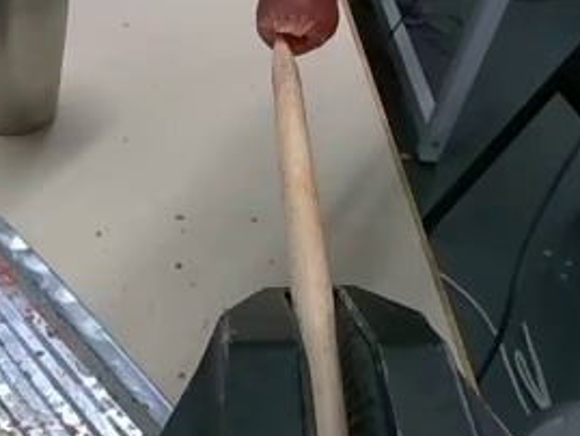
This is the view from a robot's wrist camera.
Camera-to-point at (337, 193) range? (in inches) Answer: 16.4
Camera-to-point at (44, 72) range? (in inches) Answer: 15.2
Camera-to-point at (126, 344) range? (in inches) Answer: 12.3
